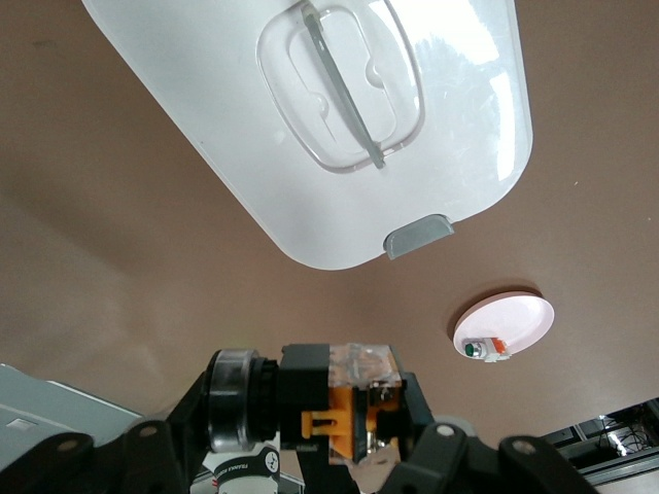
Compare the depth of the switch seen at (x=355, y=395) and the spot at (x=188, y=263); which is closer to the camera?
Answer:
The switch seen at (x=355, y=395).
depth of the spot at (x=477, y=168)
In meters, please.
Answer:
About 0.329 meters.
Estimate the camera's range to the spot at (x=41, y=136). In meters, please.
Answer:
About 0.427 meters.
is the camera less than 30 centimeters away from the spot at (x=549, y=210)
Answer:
No.
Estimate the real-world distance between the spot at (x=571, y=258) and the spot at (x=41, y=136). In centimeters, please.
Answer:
About 75.1 centimeters.
